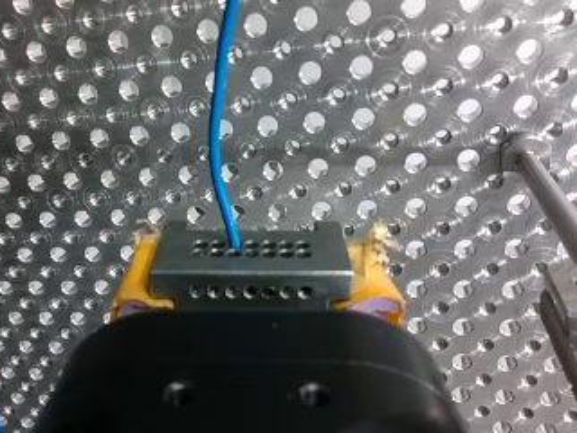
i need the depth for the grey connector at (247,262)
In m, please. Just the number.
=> 0.113
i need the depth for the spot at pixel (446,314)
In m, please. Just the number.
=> 0.255
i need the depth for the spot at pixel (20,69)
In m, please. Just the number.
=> 0.237
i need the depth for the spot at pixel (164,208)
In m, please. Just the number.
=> 0.255
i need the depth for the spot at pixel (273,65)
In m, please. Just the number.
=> 0.221
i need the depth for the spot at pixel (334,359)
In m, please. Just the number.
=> 0.075
